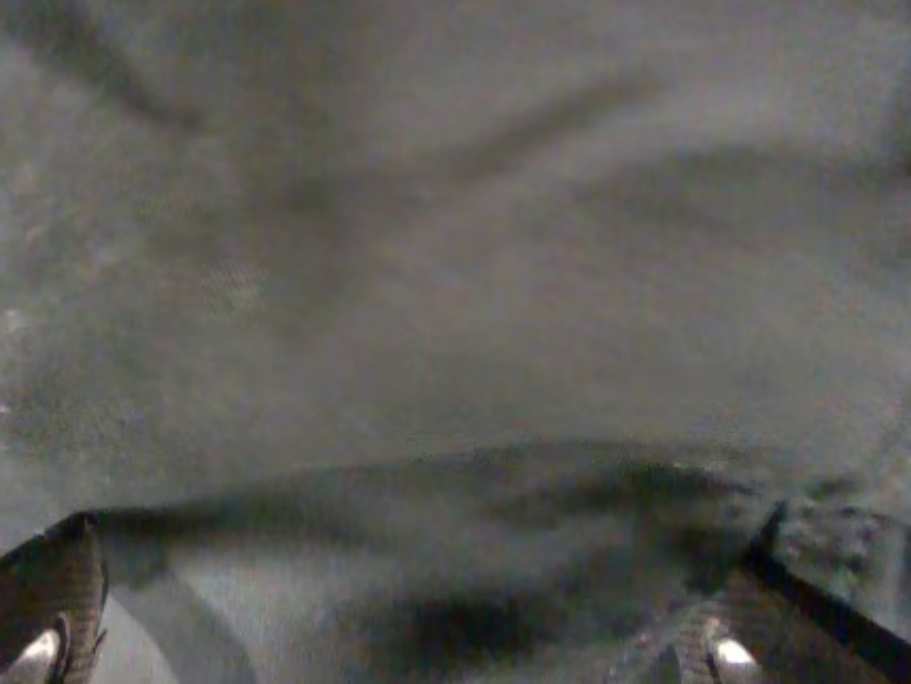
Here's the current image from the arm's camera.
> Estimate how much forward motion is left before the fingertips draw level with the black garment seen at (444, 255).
Still 1.2 cm.
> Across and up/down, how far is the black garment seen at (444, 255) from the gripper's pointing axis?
You'd move 0.6 cm right and 3.9 cm up.
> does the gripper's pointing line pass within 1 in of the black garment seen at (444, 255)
Nope
